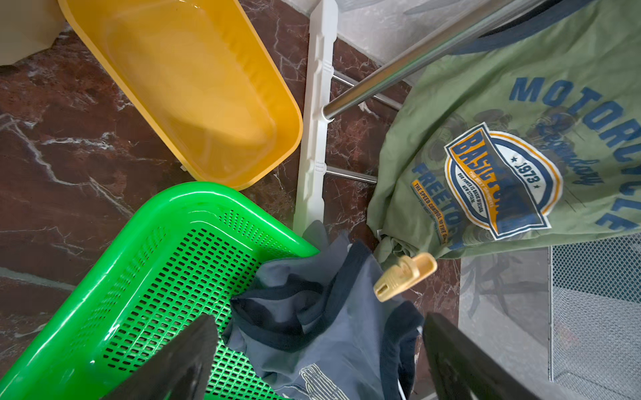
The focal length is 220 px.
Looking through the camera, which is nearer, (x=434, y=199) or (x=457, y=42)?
(x=457, y=42)

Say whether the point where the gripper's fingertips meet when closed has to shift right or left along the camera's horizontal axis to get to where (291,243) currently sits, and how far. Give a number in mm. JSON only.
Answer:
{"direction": "left", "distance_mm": 34}

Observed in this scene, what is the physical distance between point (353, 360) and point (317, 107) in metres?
0.32

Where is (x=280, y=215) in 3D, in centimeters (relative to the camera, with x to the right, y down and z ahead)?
(-6.2, 2.5, 36.7)

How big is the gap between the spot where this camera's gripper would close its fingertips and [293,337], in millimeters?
202

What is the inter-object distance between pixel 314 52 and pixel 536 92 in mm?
318

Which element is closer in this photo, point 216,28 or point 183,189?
point 183,189

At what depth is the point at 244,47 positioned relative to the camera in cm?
30.6

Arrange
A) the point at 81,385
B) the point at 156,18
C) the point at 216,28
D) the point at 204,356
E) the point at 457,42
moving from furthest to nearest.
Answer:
the point at 216,28 → the point at 156,18 → the point at 81,385 → the point at 457,42 → the point at 204,356

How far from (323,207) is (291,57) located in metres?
0.25

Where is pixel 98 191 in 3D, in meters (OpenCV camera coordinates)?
(-0.248, -0.008, 0.252)

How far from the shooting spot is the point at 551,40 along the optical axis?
25.8 centimetres

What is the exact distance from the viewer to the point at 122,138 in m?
0.26

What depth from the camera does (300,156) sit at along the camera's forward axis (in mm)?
381

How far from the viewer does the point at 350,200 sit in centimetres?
44.6

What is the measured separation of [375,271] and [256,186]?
22.4 cm

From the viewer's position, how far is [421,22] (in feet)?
1.40

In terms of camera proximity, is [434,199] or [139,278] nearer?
[139,278]

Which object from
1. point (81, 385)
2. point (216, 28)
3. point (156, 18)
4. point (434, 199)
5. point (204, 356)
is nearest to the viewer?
point (204, 356)

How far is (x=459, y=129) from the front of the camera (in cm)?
35.4

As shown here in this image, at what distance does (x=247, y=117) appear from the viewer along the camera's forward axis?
337mm

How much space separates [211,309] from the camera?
303 mm

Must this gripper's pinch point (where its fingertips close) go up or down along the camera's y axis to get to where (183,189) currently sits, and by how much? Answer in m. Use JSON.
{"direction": "up", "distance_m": 0.059}

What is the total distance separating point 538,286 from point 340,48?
2.389ft

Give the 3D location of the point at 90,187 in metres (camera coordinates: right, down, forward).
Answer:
(-0.254, -0.012, 0.249)

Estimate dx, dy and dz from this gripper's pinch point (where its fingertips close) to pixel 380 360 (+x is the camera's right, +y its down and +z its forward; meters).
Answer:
(0.051, 0.077, 0.094)

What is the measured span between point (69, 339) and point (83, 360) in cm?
8.3
